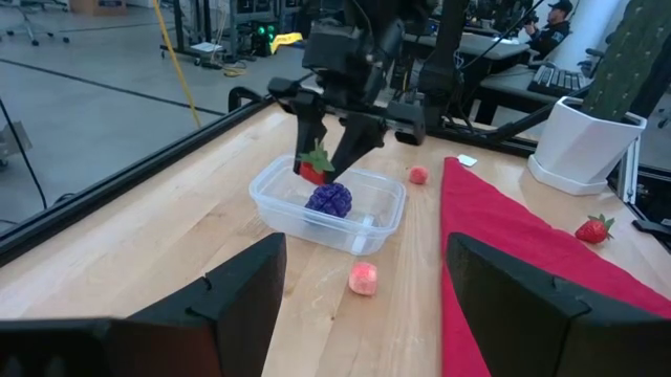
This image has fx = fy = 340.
1. Looking from the camera, where would a wedge on the purple fruit near x=329, y=202 stop it from drifting sideways into the red toy strawberry near x=592, y=234, right or left?
right
2. Slicing the image top to bottom at a point between the red toy strawberry near x=592, y=234 and the pink ball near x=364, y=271, would the pink ball be in the left or right half?
left
3. If the photo is trimmed a little at a time from the top, which of the purple fruit near x=329, y=202 or the pink ball gets cut off first?
the purple fruit
